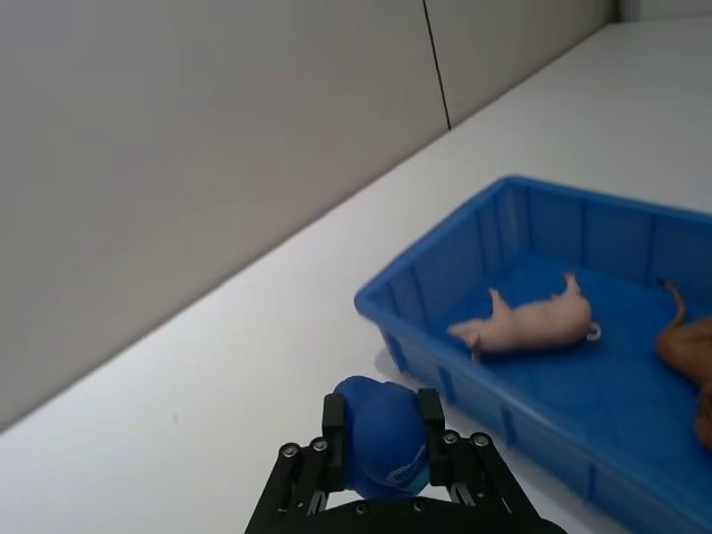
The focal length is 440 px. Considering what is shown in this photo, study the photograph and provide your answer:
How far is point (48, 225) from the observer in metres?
0.387

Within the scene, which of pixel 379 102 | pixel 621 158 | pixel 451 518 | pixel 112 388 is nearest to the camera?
pixel 451 518

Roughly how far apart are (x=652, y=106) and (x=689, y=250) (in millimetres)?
336

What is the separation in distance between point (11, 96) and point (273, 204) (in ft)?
0.829

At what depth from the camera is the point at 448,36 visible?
23.29 inches

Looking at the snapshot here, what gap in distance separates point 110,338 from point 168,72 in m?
0.272

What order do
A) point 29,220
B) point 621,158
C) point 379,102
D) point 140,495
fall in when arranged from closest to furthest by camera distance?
point 140,495
point 29,220
point 621,158
point 379,102

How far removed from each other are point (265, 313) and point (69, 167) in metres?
0.217

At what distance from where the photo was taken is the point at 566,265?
353 mm

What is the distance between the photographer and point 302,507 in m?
0.131

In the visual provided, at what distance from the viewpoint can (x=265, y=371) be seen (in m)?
0.368

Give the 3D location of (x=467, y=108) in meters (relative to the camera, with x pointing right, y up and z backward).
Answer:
(0.165, 0.229, -0.657)

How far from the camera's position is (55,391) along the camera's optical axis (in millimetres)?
432

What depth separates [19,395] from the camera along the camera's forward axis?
41.5cm

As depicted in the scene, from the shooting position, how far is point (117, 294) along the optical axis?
441 millimetres

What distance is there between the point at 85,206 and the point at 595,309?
43.8 centimetres

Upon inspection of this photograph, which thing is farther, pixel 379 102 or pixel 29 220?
pixel 379 102

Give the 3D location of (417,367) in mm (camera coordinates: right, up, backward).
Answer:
(41, -73, -298)

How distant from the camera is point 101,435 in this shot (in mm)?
365

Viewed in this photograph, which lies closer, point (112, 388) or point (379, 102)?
point (112, 388)

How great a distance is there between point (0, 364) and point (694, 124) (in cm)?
72.9

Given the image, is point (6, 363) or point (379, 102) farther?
point (379, 102)

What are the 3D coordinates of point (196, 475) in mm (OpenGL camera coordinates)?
(-114, -152, -307)
